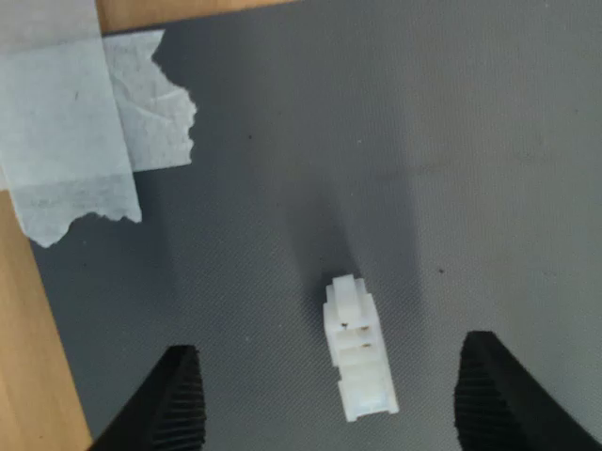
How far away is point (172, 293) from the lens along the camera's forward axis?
14.6 cm

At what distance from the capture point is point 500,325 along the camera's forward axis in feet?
0.487

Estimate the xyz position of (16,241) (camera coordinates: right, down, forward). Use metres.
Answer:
(-0.070, 0.004, 0.142)

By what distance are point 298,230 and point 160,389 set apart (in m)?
0.055

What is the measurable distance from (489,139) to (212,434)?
106 millimetres

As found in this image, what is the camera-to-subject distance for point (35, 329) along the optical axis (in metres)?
0.149

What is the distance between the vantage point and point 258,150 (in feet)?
0.443

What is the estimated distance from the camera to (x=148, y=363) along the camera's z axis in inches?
5.98

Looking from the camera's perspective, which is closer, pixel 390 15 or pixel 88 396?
pixel 390 15

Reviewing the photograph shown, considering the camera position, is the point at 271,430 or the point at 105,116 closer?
the point at 105,116

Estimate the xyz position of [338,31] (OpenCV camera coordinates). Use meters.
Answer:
(0.008, -0.043, 0.128)

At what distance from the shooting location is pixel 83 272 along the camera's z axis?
0.474 ft

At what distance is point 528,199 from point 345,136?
47 millimetres

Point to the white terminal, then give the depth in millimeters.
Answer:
[357, 357], 125 millimeters

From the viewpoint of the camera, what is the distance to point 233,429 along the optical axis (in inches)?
6.21

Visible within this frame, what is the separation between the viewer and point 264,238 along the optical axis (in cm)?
14.1
